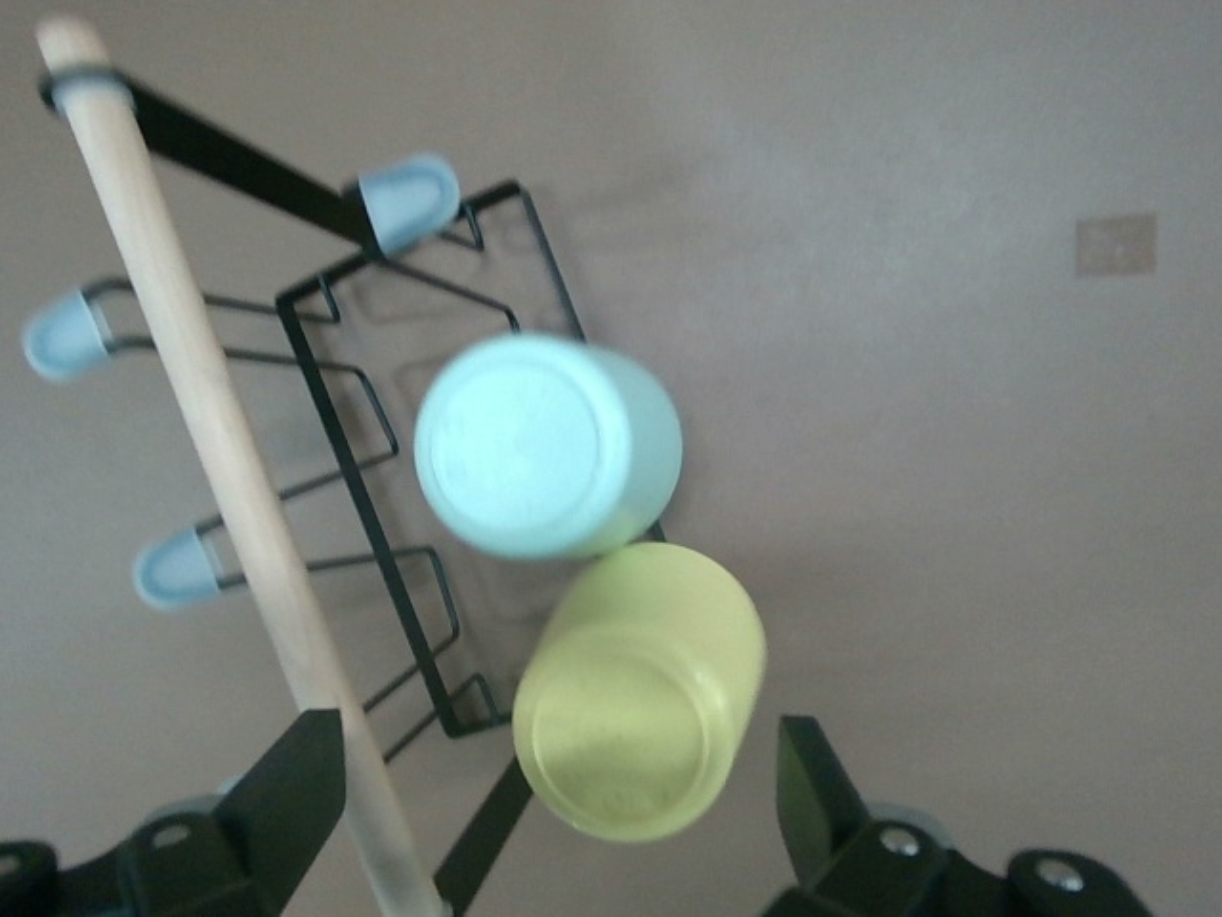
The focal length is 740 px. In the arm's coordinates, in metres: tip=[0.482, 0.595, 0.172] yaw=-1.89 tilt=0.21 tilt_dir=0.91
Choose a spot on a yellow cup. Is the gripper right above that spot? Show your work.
Yellow cup: at (638, 688)
Spot straight below the gripper: (582, 707)
Gap right in the picture ~ 0.014 m
Gap up in the picture ~ 0.006 m
Picture right, in the arm's axes = (cos(yaw), sin(yaw)) = (cos(-1.89), sin(-1.89)) = (-0.314, -0.949)
Picture up, in the arm's axes = (-sin(yaw), cos(yaw)) = (0.949, -0.314)
Move = gap right * picture right + gap up * picture up = 0.014 * (-0.314, -0.949) + 0.006 * (0.949, -0.314) = (0.001, -0.015) m
Target = tip + move = (0.482, 0.595) + (0.001, -0.015) = (0.483, 0.580) m
Length of the move = sqrt(0.001**2 + (-0.015)**2) = 0.015 m
Lined up (within 0.02 m)? 0.015 < 0.02, so yes
